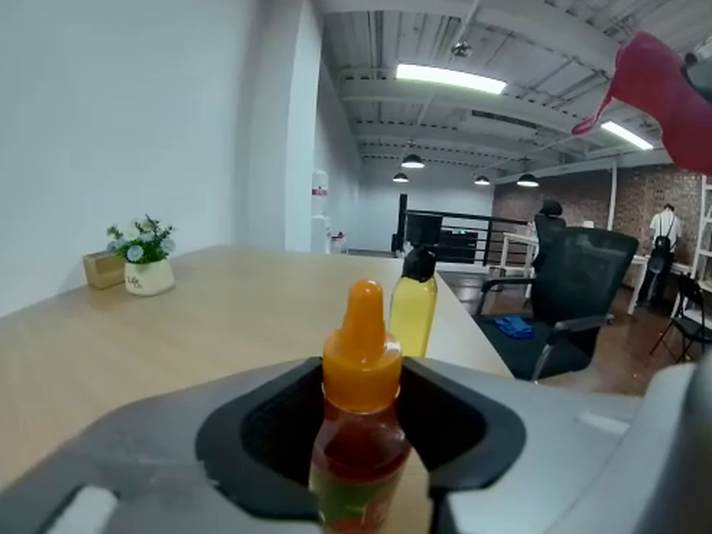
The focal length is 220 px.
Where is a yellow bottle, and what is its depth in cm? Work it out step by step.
Location: (412, 305)
Endpoints: (391, 296), (435, 305)
Size in the image = √((435 - 391)² + (305 - 296)²) = 45 px
Actual size ≈ 4.1 cm
Depth = focal length × actual size / size in the image = 220 × 4.1 / 45 = 20.0 cm
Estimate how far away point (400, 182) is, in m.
4.335
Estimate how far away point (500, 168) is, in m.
4.181
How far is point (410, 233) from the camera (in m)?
0.193
